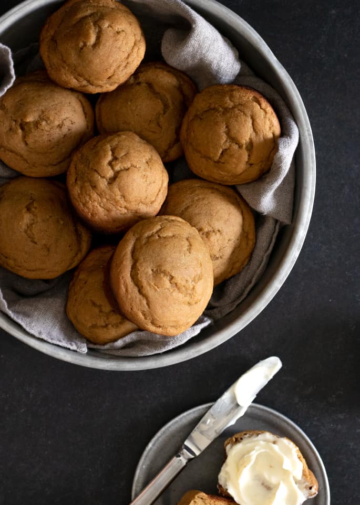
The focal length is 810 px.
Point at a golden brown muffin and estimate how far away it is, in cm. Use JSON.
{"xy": [162, 274], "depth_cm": 50.4}
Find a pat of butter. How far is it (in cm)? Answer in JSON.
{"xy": [255, 380], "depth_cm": 61.0}
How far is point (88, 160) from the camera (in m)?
0.521
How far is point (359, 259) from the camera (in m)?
0.626
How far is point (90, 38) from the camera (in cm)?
51.0
